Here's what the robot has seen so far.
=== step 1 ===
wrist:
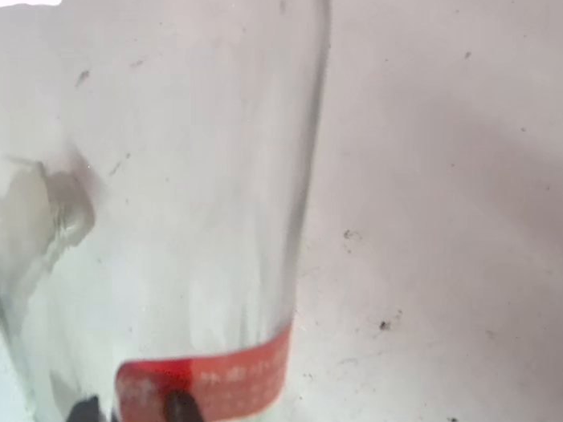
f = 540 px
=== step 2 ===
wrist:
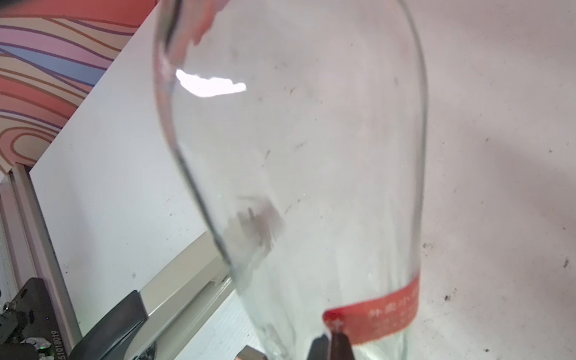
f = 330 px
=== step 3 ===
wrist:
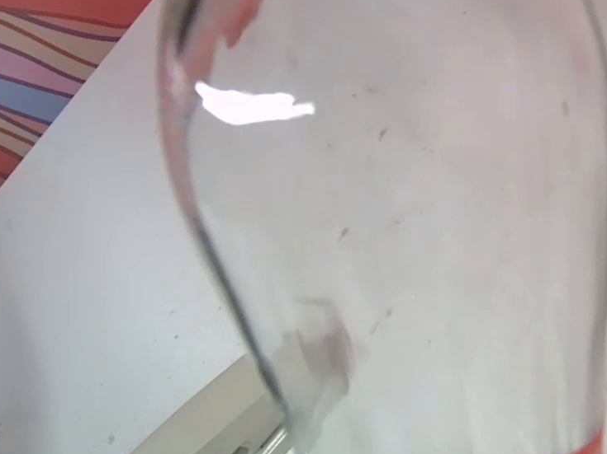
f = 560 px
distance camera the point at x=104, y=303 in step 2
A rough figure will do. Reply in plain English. Relative to the camera, the point at x=104, y=303 in step 2 sits at a depth of 353 millimeters.
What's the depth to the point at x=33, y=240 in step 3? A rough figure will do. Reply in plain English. The photo places the point at x=33, y=240 in step 3 at a depth of 494 millimeters.
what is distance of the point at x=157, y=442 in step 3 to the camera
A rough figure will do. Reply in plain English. From the look of it, the point at x=157, y=442 in step 3 is 263 millimeters from the camera.
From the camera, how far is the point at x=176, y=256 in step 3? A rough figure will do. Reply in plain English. Looking through the camera, the point at x=176, y=256 in step 3 is about 385 millimeters away.
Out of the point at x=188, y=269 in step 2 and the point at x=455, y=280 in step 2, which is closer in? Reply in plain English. Comparing how far the point at x=188, y=269 in step 2 and the point at x=455, y=280 in step 2 are from the camera, the nearer is the point at x=455, y=280 in step 2.
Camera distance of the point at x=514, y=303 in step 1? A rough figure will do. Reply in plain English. The point at x=514, y=303 in step 1 is at a depth of 207 millimeters.
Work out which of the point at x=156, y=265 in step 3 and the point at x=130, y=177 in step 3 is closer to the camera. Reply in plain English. Between the point at x=156, y=265 in step 3 and the point at x=130, y=177 in step 3, the lens is nearest to the point at x=156, y=265 in step 3.
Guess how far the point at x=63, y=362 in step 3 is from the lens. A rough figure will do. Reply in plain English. The distance between the camera and the point at x=63, y=362 in step 3 comes out to 408 millimeters.
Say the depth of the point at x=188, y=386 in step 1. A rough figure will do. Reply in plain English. From the lens, the point at x=188, y=386 in step 1 is about 224 millimeters away.
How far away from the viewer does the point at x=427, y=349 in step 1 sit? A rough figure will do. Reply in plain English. The distance between the lens and the point at x=427, y=349 in step 1 is 210 millimeters.
